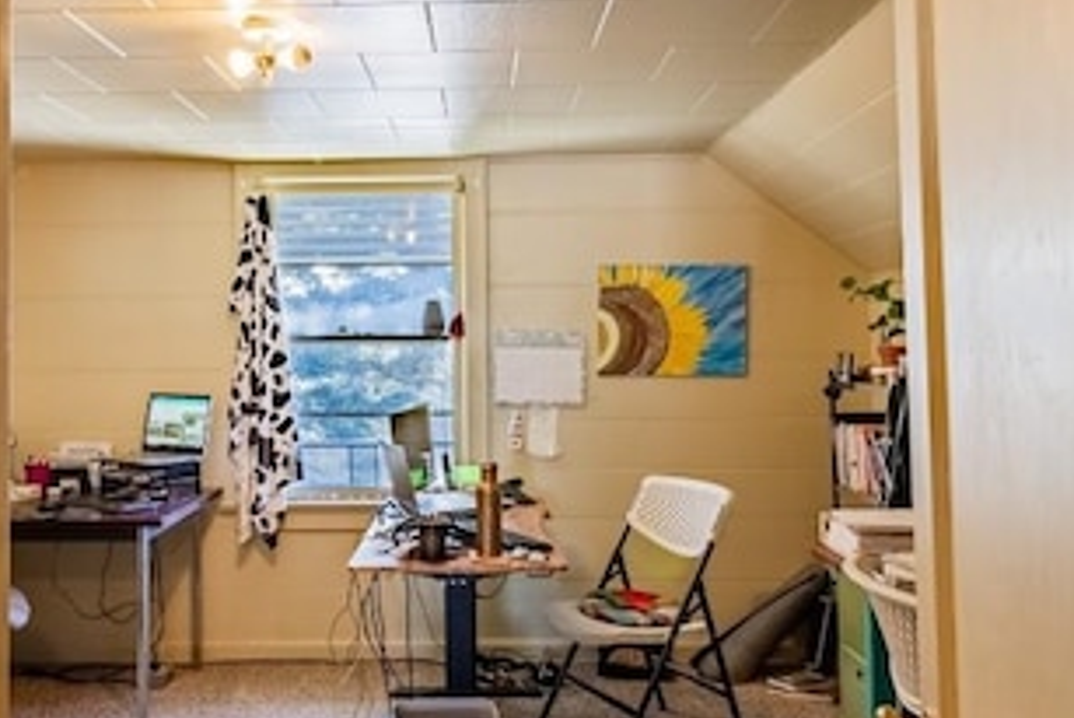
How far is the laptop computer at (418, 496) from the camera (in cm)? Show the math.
Opposite edges: (382, 450), (475, 508)
Real size ≈ 38.9 cm
Size in the image = √((475 - 382)² + (508 - 450)²) = 110 px
Focal length ≈ 960 px
Depth = focal length · real size / size in the image = 960 · 38.9 / 110 = 339.5 cm
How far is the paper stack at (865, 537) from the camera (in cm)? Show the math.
Opposite edges: (817, 535), (914, 532)
Real size ≈ 21.1 cm
Size in the image = √((914 - 817)² + (535 - 532)²) = 97 px
Depth = focal length · real size / size in the image = 960 · 21.1 / 97 = 208.8 cm
